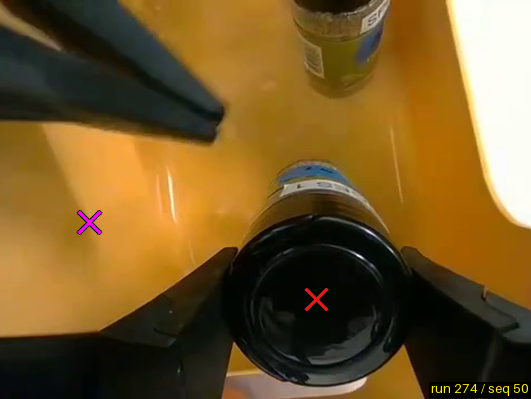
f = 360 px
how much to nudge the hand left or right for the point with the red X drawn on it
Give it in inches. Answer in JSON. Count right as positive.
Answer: {"right_in": -0.1}
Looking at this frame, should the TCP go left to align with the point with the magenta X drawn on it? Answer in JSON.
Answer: {"result": true}
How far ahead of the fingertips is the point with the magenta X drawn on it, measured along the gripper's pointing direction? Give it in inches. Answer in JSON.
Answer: {"result_in": 2.1}
